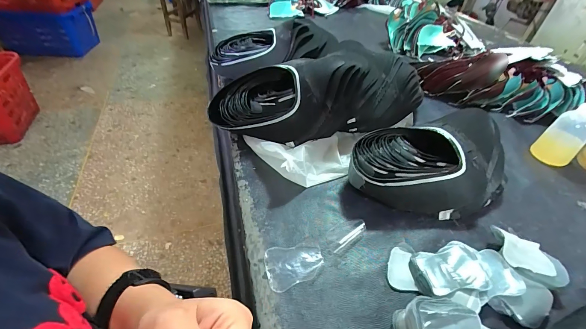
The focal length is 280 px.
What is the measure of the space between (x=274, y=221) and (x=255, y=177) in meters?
0.10

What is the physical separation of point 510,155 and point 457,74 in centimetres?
22.6

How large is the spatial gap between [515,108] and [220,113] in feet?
2.20

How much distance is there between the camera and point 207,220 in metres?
1.29

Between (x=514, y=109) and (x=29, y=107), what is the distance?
2.37 meters

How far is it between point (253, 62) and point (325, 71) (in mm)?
264

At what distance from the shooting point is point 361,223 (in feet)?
1.34

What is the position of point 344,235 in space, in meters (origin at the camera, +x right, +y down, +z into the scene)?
(0.072, 0.100, 0.395)

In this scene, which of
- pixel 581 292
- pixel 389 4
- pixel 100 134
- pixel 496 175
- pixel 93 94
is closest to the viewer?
pixel 581 292

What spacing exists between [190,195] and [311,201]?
1.16m

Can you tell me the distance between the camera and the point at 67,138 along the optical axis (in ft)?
5.57

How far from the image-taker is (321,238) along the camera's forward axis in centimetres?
39.3

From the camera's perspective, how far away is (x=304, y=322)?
12.35 inches

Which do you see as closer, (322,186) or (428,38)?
(322,186)

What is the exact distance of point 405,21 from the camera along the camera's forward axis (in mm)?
912

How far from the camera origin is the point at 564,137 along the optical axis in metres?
0.52

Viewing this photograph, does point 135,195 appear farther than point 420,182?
Yes

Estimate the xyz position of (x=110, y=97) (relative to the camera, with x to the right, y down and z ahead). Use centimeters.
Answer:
(-131.9, -48.3, 202.7)

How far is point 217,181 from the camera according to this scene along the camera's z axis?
1454 mm

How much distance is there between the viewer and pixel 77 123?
1826mm

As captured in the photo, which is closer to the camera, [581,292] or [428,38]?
[581,292]

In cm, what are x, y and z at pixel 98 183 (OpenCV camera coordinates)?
(-99.8, 9.5, 144.0)

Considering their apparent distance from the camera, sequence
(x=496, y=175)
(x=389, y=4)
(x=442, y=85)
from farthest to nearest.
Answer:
1. (x=389, y=4)
2. (x=442, y=85)
3. (x=496, y=175)
